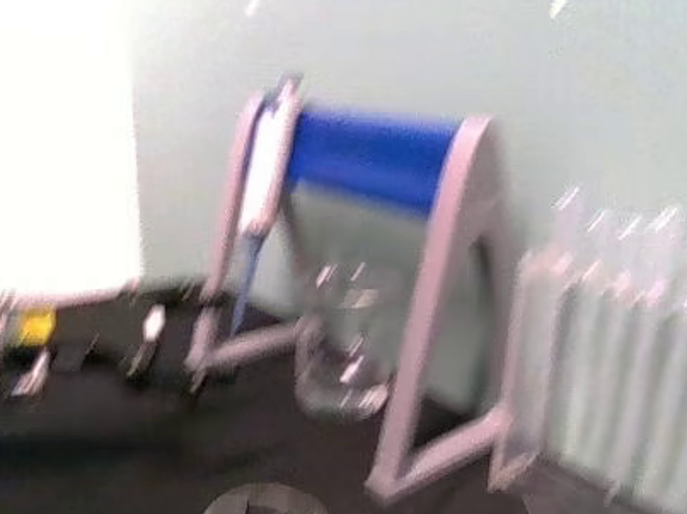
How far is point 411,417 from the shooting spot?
48.3 cm

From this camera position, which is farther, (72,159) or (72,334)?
(72,159)

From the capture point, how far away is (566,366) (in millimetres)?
521

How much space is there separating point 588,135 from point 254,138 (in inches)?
11.70

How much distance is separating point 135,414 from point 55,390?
0.317ft

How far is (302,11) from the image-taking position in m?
0.733

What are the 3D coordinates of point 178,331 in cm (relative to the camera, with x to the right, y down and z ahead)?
(-19.4, 8.8, 78.7)

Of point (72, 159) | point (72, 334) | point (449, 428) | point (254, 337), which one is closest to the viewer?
point (72, 334)

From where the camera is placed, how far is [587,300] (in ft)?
1.626

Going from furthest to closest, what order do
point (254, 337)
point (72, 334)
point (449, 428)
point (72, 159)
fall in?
point (72, 159) > point (254, 337) > point (449, 428) > point (72, 334)

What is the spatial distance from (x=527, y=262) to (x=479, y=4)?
0.740 feet

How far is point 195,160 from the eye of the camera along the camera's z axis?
0.979 m

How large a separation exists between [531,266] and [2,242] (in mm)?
896

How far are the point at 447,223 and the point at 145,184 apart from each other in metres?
0.787

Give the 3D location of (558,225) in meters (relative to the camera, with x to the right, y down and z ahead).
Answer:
(0.145, -0.021, 0.452)

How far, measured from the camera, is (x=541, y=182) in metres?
0.529

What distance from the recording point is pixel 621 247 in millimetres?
425

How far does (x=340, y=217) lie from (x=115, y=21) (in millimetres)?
583

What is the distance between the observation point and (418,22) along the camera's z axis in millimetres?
606

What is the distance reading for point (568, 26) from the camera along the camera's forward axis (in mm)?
490

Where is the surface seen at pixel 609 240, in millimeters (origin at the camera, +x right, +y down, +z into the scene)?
(171, -10, 431)

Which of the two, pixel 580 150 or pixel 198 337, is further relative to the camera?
pixel 198 337
